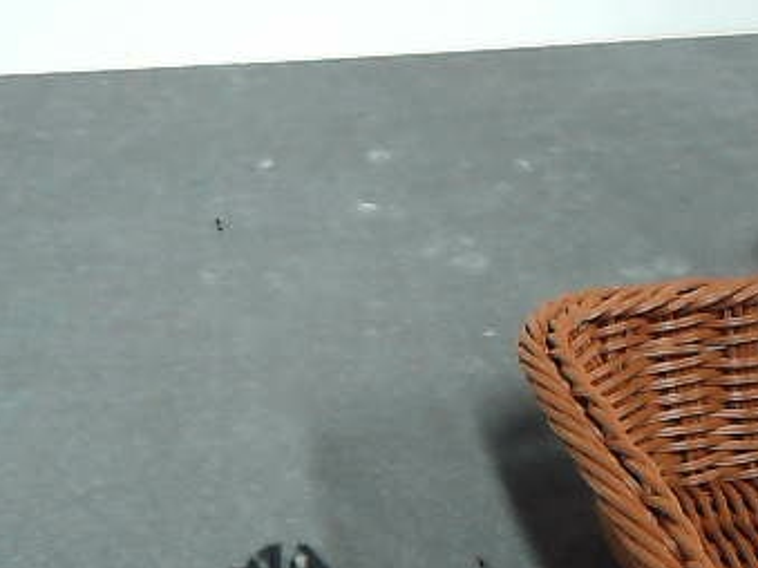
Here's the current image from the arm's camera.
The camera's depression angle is 28°.
